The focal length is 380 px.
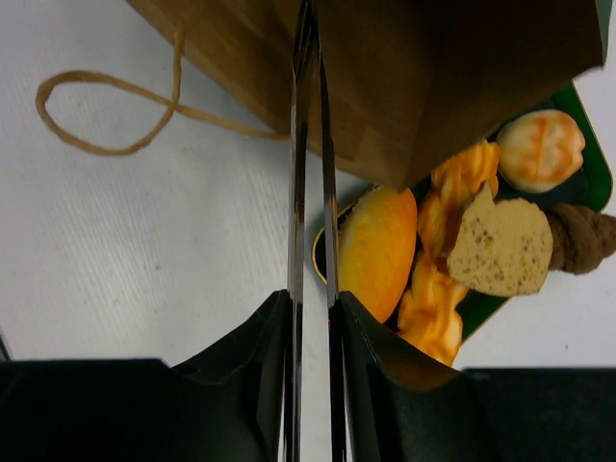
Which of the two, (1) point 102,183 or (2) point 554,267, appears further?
(2) point 554,267

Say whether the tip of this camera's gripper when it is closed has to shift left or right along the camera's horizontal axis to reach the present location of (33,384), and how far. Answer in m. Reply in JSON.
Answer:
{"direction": "left", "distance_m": 0.023}

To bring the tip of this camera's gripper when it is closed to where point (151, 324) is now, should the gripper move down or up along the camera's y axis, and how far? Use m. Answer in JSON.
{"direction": "down", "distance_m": 0.052}

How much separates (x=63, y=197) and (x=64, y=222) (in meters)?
0.018

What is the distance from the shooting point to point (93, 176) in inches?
10.82

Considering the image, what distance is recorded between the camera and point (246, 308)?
0.321m

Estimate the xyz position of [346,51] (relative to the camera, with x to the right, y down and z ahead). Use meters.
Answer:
(0.018, -0.113, 0.229)

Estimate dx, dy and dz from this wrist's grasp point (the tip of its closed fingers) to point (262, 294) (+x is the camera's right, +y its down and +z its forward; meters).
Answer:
(-0.044, 0.031, 0.174)

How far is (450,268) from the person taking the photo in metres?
0.304

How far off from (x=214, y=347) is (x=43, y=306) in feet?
0.846

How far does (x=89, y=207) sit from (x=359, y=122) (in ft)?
0.671

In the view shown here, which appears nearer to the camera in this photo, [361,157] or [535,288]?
[361,157]

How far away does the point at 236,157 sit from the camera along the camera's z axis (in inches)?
11.95

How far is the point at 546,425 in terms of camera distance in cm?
3.1

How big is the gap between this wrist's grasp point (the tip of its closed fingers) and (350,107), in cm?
12.6

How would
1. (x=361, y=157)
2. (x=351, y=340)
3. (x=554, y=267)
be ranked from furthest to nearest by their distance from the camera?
1. (x=554, y=267)
2. (x=361, y=157)
3. (x=351, y=340)

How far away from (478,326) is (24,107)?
416 millimetres

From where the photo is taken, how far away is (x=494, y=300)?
1.237 feet

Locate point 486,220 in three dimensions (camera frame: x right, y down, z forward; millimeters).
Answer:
(141, -13, 311)

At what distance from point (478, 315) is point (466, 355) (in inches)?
2.08

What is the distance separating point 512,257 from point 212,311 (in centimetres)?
26.0

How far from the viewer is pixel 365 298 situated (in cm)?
29.2

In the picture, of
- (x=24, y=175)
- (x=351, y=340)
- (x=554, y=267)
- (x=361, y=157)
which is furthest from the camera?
(x=554, y=267)

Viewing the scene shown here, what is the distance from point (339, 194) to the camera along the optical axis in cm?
33.2

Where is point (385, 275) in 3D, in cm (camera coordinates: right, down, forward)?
(5.4, 3.0, 29.1)

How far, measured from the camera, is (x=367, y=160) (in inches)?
8.74

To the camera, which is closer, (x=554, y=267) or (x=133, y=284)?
(x=133, y=284)
